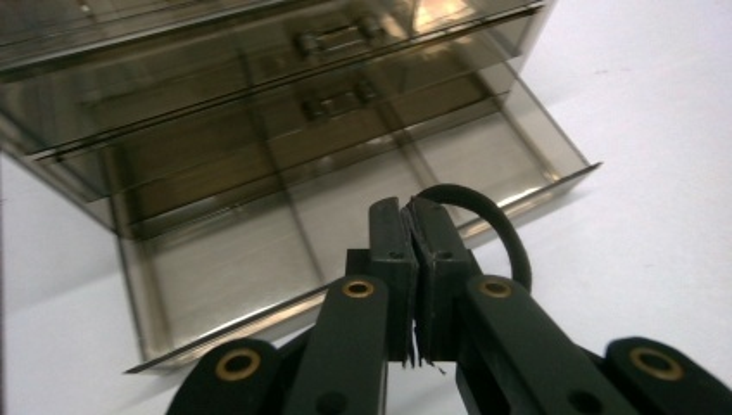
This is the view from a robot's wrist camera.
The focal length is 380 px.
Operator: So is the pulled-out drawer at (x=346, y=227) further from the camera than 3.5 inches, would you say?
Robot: yes
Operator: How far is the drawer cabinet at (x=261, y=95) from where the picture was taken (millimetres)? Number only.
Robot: 152
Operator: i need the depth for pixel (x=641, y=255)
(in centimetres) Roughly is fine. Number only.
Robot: 20
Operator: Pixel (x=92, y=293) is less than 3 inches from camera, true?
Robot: no
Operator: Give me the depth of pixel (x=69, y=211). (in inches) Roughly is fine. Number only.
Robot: 8
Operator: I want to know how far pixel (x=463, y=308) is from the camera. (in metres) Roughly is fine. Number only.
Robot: 0.07
